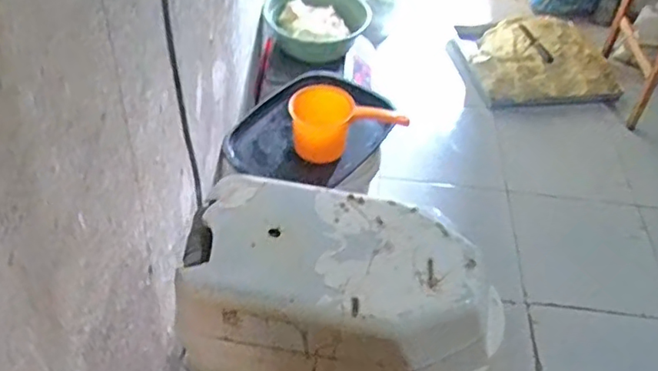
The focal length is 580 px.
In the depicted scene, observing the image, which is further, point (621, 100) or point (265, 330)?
point (621, 100)

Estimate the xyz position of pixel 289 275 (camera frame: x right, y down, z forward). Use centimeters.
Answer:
(-3.9, 8.9, 57.6)

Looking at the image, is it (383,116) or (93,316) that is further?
(383,116)

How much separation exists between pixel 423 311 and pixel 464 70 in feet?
6.007

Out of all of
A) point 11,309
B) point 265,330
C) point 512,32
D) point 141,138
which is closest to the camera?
point 11,309

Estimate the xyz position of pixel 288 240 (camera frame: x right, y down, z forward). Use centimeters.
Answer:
(-4.2, 5.7, 60.3)

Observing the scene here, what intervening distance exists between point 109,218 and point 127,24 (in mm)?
242

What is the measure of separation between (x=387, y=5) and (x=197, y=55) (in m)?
1.470

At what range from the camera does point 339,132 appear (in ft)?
4.213

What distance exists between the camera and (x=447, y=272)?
1.911 feet

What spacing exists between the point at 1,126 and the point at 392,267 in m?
0.372

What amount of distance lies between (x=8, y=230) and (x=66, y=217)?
106mm

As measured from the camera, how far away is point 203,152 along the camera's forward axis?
1.105 metres

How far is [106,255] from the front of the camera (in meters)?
0.702

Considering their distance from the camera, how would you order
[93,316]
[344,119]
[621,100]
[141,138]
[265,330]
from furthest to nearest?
[621,100] > [344,119] > [141,138] > [93,316] > [265,330]

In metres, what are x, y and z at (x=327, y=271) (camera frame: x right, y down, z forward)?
(-0.002, 0.084, 0.571)

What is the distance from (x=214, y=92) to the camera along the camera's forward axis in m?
1.202

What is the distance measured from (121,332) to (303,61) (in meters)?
1.019

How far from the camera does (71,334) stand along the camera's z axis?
0.628m

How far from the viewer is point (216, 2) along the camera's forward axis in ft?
3.870

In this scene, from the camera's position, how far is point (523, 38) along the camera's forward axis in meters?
2.379

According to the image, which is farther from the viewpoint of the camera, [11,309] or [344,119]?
[344,119]

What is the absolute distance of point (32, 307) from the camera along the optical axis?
541 mm
